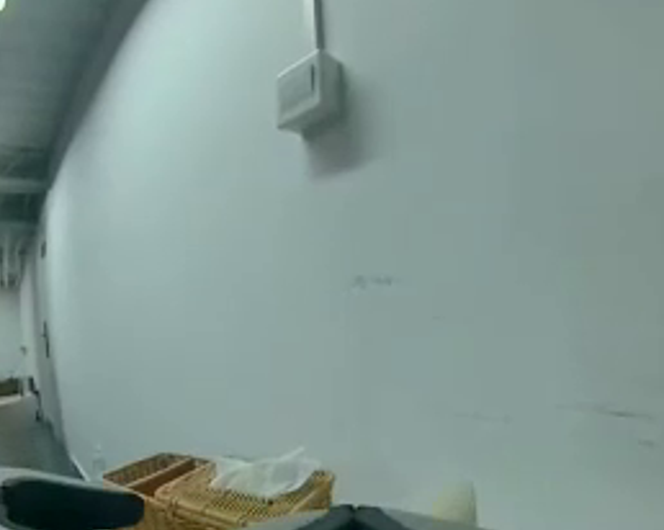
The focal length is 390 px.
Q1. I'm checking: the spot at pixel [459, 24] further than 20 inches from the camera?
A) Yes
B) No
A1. B

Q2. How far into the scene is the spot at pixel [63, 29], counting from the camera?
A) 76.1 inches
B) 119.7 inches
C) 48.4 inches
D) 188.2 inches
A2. A

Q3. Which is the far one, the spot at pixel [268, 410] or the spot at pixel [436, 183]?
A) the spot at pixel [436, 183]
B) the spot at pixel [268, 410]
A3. B

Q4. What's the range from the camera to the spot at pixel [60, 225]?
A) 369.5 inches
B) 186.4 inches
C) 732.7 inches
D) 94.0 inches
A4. D

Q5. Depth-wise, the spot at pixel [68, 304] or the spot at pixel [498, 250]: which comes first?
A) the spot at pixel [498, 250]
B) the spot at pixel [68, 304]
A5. A

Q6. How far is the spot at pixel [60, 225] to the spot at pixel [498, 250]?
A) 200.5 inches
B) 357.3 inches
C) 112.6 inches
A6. C

